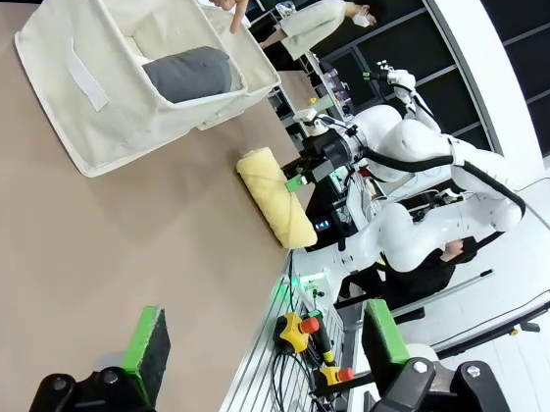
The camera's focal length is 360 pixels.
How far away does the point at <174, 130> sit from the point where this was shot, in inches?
17.2
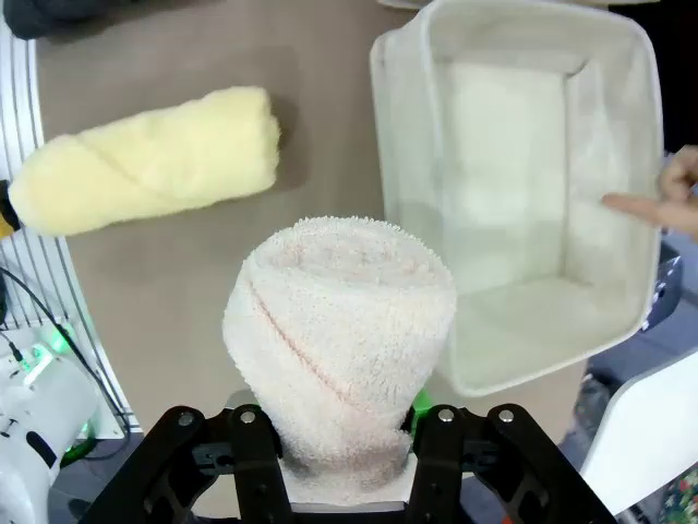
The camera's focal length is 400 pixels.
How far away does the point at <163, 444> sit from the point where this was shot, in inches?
3.5
